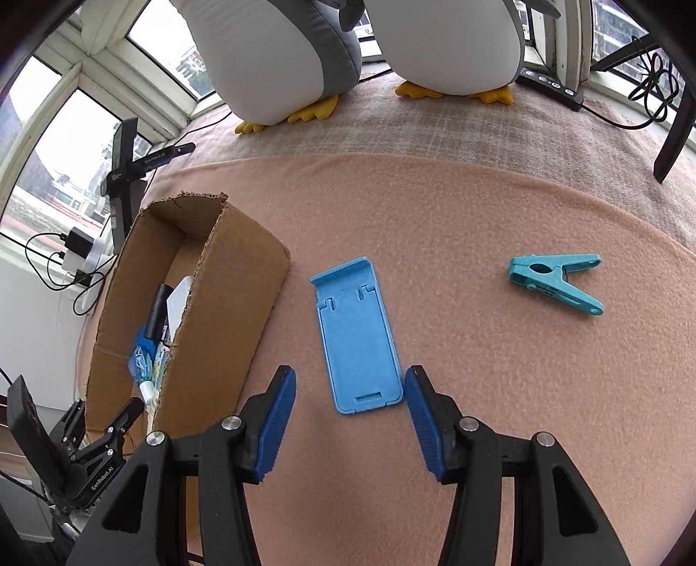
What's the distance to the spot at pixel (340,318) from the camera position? 14.4 centimetres.
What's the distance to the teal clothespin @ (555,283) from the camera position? 9.7 centimetres.
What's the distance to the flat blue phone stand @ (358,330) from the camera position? 13.8 centimetres.
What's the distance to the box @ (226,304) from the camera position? 12.6 centimetres.
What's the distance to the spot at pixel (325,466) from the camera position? 12.6 centimetres.
